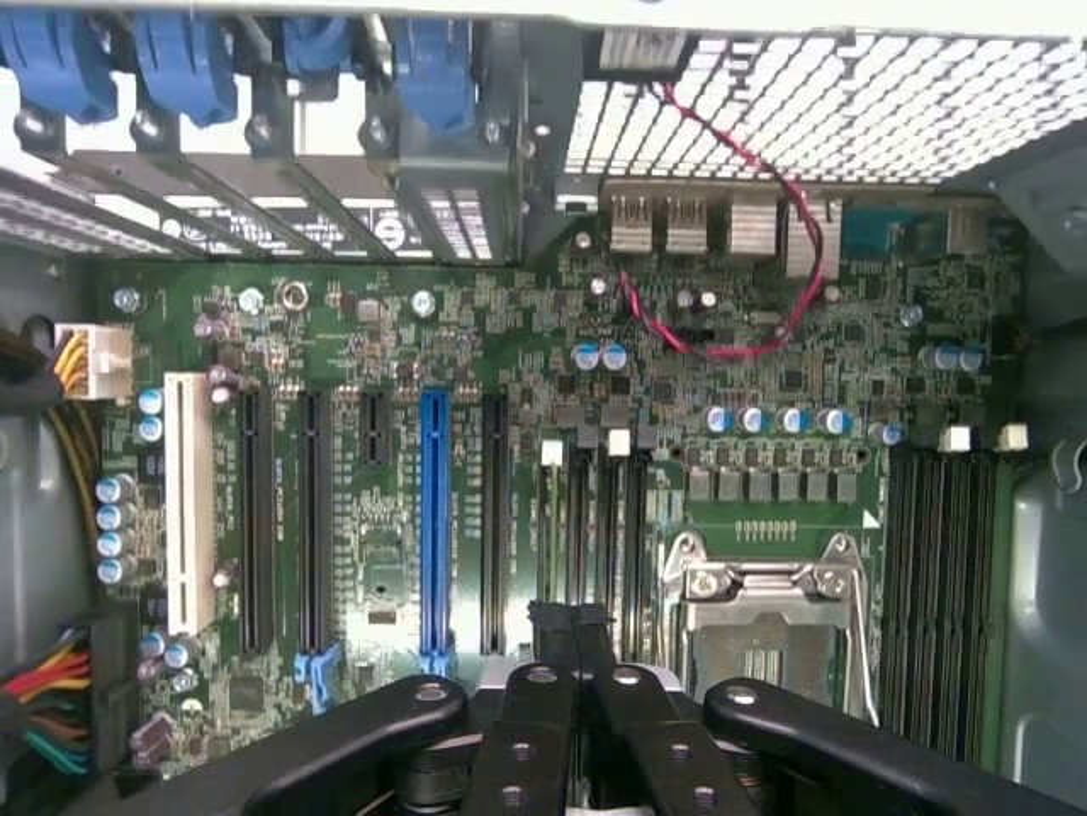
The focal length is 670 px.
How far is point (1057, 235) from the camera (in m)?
0.18
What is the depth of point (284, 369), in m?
0.23
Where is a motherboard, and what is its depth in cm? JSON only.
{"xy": [447, 446], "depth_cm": 22.6}
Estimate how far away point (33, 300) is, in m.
0.21
